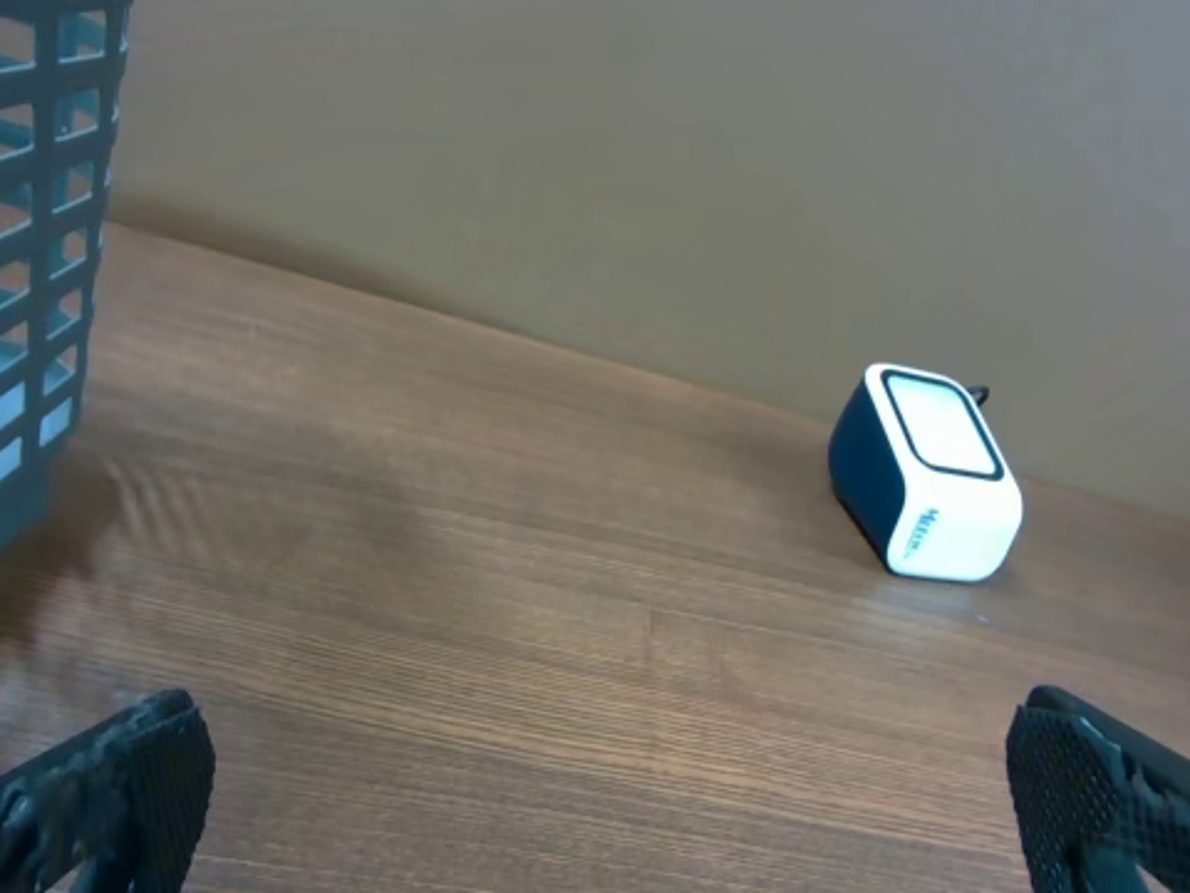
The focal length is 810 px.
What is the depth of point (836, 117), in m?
0.54
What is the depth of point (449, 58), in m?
0.52
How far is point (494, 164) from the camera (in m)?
0.56
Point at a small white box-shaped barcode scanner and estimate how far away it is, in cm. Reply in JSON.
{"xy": [923, 482], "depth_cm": 46.4}
